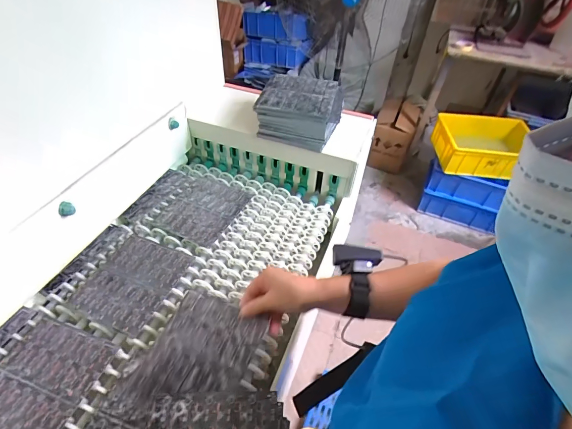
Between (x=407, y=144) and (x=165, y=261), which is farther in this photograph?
(x=407, y=144)

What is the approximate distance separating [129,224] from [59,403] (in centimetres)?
33.6

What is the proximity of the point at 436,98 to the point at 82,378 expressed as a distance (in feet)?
7.065

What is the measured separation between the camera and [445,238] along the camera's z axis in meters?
1.975

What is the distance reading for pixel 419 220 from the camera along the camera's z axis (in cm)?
204.7

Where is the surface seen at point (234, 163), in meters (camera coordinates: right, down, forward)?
(-0.131, -0.128, 0.841)

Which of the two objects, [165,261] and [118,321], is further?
[165,261]

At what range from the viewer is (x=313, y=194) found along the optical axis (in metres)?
0.787

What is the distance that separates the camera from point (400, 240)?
77.08 inches

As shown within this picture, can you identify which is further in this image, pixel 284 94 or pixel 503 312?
pixel 284 94

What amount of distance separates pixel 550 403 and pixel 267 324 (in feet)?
1.206

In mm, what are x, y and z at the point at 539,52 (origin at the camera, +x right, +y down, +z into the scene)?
(1210, -773, 1594)

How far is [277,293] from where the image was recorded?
480 millimetres

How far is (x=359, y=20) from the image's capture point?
1992 millimetres

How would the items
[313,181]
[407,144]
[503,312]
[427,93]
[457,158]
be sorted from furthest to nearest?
[427,93] > [407,144] > [457,158] > [313,181] > [503,312]

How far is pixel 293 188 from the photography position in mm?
800

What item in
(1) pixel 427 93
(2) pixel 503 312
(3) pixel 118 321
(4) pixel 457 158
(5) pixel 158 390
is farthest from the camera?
(1) pixel 427 93

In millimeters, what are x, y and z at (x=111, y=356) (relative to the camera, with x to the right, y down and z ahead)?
(-254, 207, 487)

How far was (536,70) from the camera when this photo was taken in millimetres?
1641

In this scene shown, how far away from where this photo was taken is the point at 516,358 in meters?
0.196

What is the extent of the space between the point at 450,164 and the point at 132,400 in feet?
5.707

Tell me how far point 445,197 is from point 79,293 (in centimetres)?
187.6

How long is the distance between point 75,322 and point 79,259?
0.391 feet
